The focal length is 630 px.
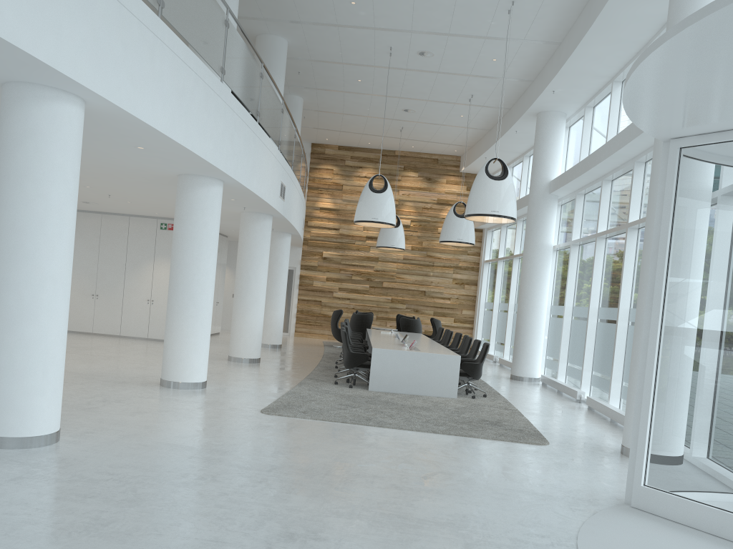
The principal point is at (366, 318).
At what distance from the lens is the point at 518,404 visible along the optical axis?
10747mm

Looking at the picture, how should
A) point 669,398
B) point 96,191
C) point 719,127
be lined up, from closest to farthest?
point 719,127 < point 669,398 < point 96,191

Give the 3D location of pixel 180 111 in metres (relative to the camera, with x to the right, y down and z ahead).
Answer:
(-2.07, -2.31, 7.06)

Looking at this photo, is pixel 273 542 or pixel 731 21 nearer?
pixel 731 21

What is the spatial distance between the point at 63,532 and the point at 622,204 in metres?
10.4

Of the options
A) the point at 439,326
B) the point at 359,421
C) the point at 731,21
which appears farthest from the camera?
the point at 439,326

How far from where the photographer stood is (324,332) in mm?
22009

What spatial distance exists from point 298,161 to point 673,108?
11.6 metres

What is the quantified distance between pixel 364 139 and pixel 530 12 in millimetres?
10149

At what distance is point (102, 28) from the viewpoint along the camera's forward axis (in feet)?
17.8

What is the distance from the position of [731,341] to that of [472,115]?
13.4 meters

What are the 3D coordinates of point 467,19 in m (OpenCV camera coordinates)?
(1.80, -5.36, 11.37)

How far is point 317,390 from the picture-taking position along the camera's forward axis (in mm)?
10170

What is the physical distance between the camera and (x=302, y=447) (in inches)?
253

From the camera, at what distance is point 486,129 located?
18150 millimetres

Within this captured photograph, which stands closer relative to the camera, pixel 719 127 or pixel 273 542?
pixel 273 542

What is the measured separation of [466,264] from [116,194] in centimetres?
1269

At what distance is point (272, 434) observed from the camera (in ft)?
22.5

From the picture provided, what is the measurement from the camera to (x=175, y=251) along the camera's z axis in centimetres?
921

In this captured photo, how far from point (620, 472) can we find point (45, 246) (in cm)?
595

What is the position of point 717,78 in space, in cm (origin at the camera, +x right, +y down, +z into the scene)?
(218, -149, 394)

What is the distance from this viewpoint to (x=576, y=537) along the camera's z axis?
4530mm

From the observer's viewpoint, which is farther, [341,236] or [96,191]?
[341,236]
